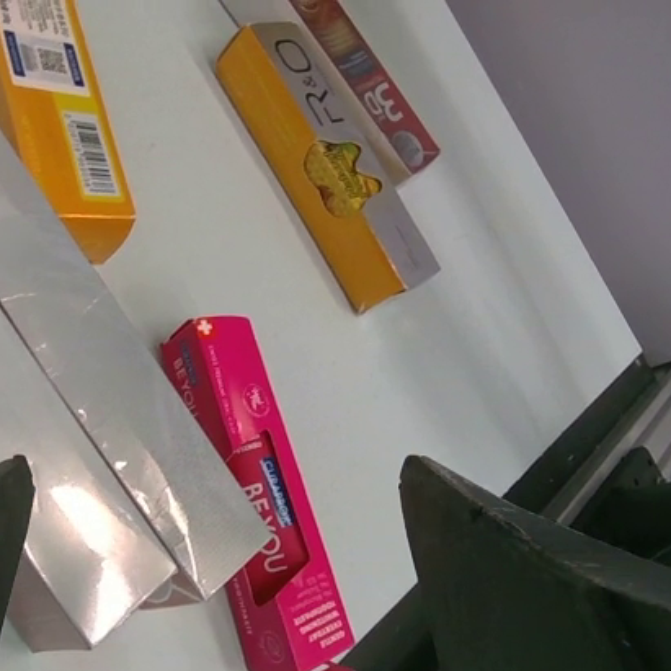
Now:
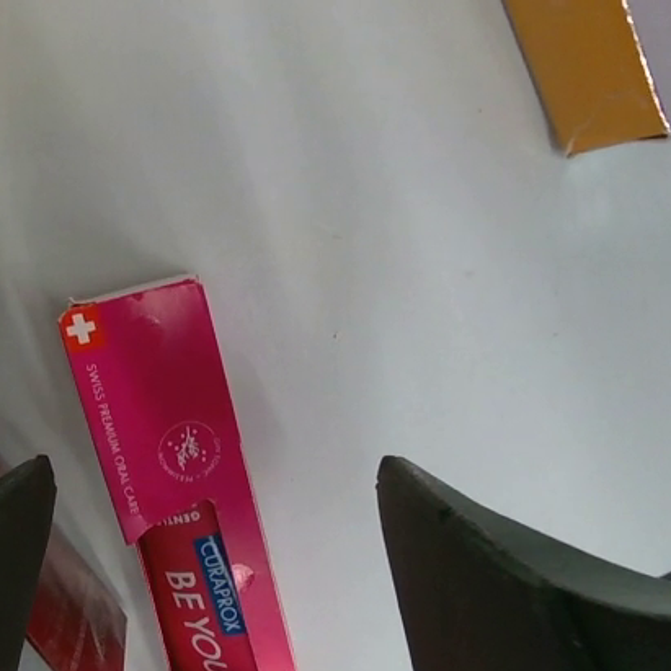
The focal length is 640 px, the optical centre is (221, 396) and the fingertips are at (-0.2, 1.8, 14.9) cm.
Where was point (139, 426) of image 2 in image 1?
[233, 382]
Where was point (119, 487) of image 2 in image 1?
[225, 417]
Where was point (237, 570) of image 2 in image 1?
[286, 479]
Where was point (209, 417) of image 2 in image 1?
[262, 384]
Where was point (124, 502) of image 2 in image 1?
[228, 426]
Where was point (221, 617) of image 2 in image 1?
[279, 514]
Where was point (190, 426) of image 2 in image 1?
[255, 387]
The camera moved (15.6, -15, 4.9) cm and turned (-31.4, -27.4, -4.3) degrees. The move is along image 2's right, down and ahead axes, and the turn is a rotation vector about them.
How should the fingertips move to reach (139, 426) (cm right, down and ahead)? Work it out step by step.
Match in image 1: (233, 382)
Lens distortion: small
With the camera's turn undone = (233, 382) rotated by (31.4, 27.4, 4.3) degrees = (636, -42)
Shift in x = 636 - 139 = 497 px
Pixels from centre = 636 - 221 = 415 px
Depth = (focal length * move right - pixels from centre * move ahead) / shift = (640 * 15.6 - 415 * 4.9) / 497 = (9984 - 2033.5) / 497 = 7950.5 / 497 = 16.0 cm
Right of the camera = (x - centre x) * depth / focal length = (139 - 221) * 16.0 / 640 = -2.0 cm
Down from the camera = (y - centre y) * depth / focal length = (426 - 396) * 16.0 / 640 = 0.8 cm
Offset = (right, down, depth) - fingertips = (-2.0, 0.8, 16.0) - (-0.2, 1.8, 14.9) = (-1.8, -1.0, 1.1) cm
Would closing now pinch that exact spot? maybe
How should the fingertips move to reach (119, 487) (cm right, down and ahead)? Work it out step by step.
Match in image 1: (225, 417)
Lens distortion: small
With the camera's turn undone = (225, 417) rotated by (31.4, 27.4, 4.3) degrees = (611, 14)
Shift in x = 611 - 119 = 492 px
Pixels from centre = 611 - 221 = 390 px
Depth = (focal length * move right - pixels from centre * move ahead) / shift = (640 * 15.6 - 390 * 4.9) / 492 = (9984 - 1911) / 492 = 8073 / 492 = 16.4 cm
Right of the camera = (x - centre x) * depth / focal length = (119 - 221) * 16.4 / 640 = -2.6 cm
Down from the camera = (y - centre y) * depth / focal length = (487 - 396) * 16.4 / 640 = 2.3 cm
Offset = (right, down, depth) - fingertips = (-2.6, 2.3, 16.4) - (-0.2, 1.8, 14.9) = (-2.4, 0.5, 1.5) cm
Would closing now pinch that exact spot? maybe
